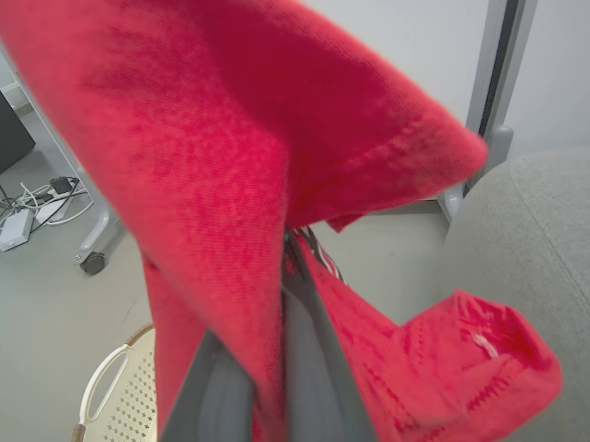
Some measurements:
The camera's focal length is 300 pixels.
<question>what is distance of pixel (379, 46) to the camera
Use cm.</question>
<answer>About 55.3 centimeters.</answer>
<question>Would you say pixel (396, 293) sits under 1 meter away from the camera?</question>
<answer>Yep.</answer>
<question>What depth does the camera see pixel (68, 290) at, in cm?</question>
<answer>About 77.0 centimeters.</answer>
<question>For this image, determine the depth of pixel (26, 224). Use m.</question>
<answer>About 1.018 meters.</answer>
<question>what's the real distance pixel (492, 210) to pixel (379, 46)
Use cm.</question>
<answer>About 37.1 centimeters.</answer>
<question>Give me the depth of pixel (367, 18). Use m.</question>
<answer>About 0.523 meters.</answer>
